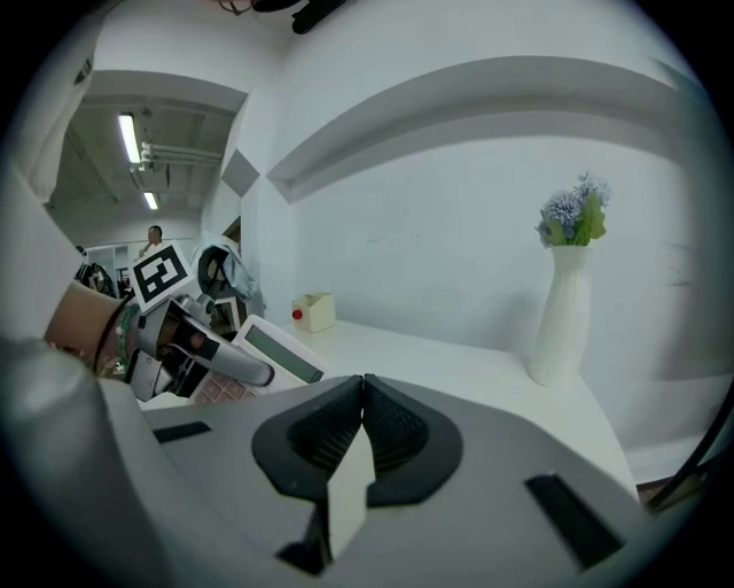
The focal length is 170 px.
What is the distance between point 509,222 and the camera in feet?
1.195

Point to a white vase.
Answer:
(561, 322)

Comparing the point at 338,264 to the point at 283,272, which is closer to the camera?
the point at 338,264

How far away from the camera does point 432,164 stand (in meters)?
0.453

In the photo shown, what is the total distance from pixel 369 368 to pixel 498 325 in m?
0.376

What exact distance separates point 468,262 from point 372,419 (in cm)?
48.0

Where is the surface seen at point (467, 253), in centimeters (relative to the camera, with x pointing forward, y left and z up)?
(44.5, -27.8, 10.8)

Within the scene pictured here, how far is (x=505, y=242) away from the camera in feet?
1.248

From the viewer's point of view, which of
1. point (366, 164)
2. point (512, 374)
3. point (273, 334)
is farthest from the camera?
point (366, 164)

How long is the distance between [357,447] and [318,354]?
244mm

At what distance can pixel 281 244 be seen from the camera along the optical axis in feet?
2.945

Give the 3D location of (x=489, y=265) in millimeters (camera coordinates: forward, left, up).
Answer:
(414, -328, 70)

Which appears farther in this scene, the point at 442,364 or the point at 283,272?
the point at 283,272

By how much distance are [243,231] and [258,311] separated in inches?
21.15

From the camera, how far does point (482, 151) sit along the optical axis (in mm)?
361

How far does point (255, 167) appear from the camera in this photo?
2.344ft

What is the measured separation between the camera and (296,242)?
0.912 m

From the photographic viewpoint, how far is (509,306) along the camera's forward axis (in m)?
0.393
